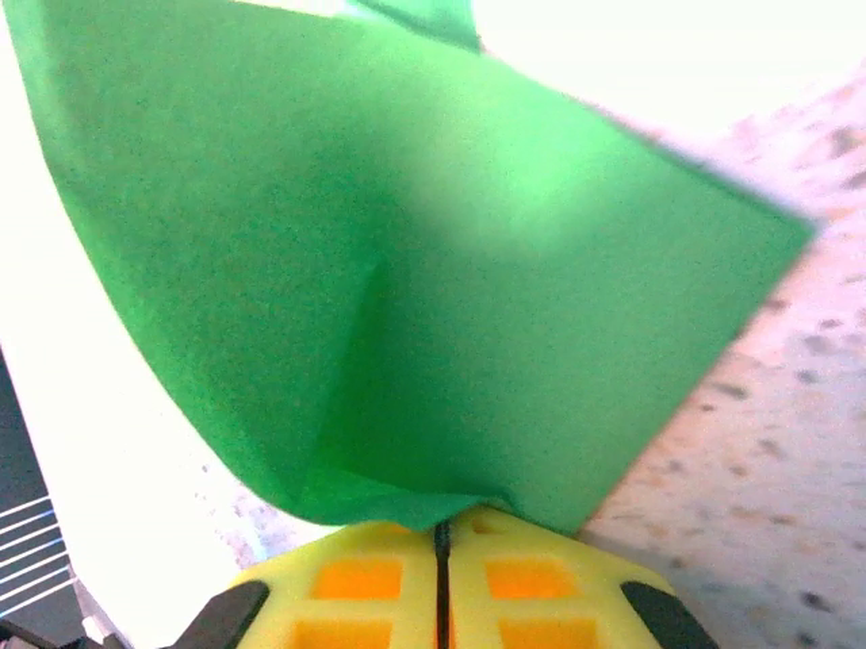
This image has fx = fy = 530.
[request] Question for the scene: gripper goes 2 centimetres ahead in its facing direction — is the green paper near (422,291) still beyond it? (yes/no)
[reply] no
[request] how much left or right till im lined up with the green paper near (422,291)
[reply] left 0.3 centimetres
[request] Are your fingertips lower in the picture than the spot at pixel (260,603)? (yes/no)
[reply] no
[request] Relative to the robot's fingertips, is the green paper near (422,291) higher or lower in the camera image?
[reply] higher
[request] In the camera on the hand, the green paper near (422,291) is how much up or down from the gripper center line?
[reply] up 4.1 centimetres
